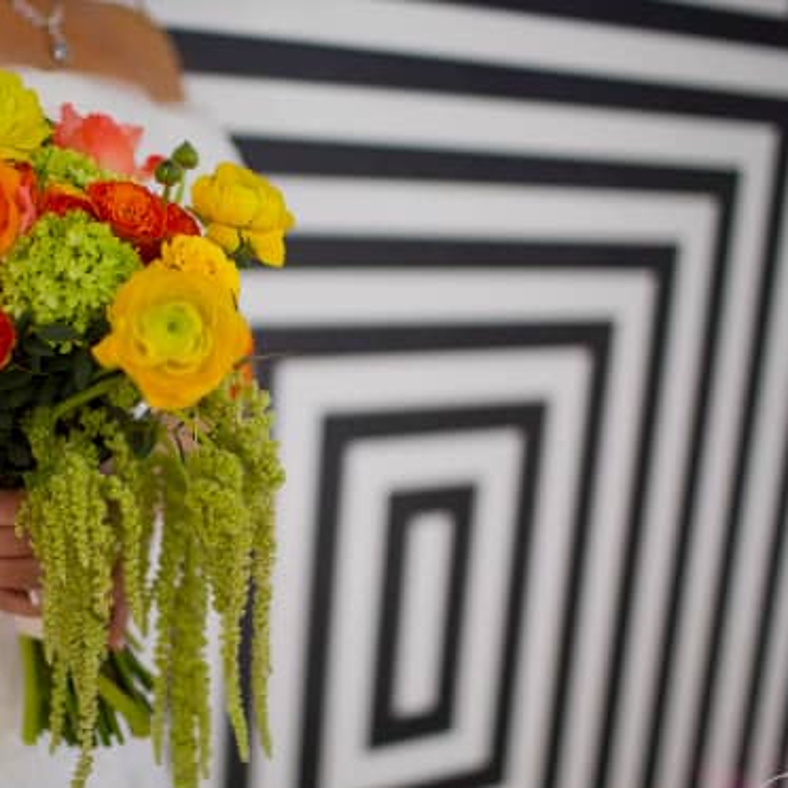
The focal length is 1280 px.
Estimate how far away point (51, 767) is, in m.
0.865
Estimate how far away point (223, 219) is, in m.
0.706
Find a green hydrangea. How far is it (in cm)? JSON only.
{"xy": [62, 272], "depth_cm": 64.7}
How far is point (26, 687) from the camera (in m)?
0.829
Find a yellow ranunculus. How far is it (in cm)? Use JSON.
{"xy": [174, 335], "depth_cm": 60.5}
